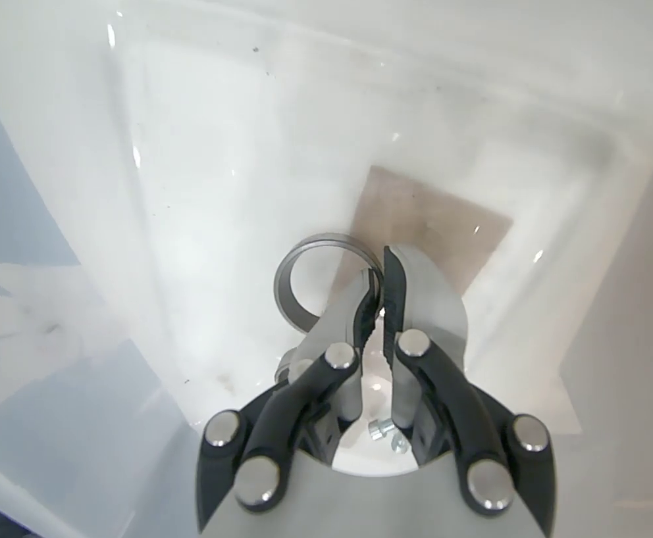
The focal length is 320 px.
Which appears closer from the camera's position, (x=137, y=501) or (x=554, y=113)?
(x=554, y=113)

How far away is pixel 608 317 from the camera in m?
0.123

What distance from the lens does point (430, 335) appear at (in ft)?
0.307

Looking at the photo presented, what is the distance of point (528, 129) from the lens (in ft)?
0.322

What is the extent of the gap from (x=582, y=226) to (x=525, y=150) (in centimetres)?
4.3

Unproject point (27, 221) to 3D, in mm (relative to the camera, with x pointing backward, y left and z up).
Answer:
(-166, 150, 24)

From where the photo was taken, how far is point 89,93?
12.3 cm

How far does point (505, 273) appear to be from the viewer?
13.4cm

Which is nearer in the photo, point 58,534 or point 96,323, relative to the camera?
point 58,534

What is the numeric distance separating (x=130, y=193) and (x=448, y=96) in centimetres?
13.8

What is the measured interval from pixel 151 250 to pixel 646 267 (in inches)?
8.74

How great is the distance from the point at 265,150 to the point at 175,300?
10.7 cm

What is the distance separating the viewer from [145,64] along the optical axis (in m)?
0.113

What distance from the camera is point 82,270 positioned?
7.19 inches

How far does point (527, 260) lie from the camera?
12.8cm

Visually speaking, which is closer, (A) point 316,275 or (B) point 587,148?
(B) point 587,148

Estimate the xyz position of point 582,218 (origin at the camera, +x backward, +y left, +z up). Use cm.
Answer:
(-11.2, -10.2, 2.0)
